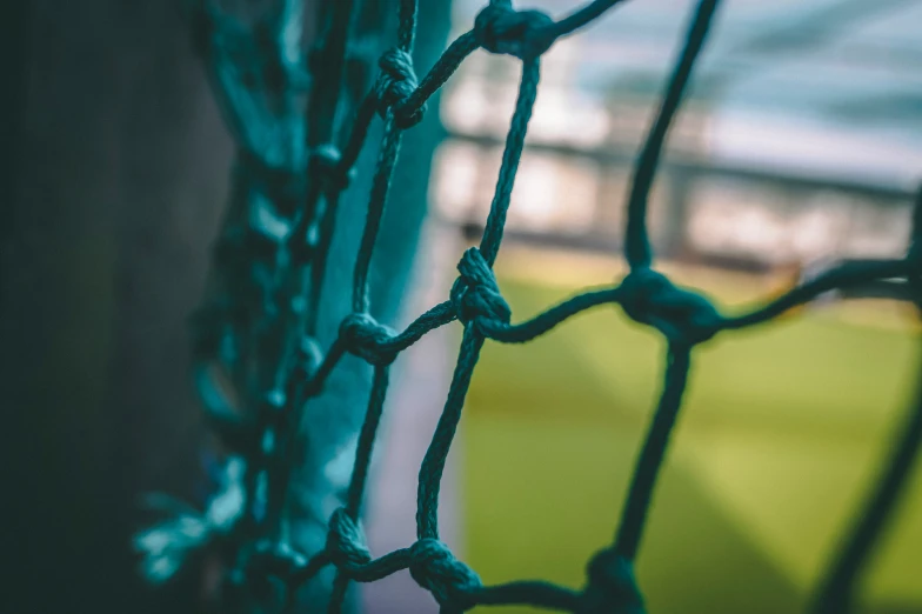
Straight-line distance, the point at [513, 24] to the rope knot at pixel [668, 307] (cm)? Round it. Return JSON.
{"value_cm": 4}
Figure out whether the point at [883, 489] or the point at [513, 24] is nearer the camera. Return JSON.
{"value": "point at [883, 489]"}
Taking depth into account, what's the distance between the point at [883, 489] and the point at [665, 313] (cm)? Round it. Return JSON.
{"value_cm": 3}
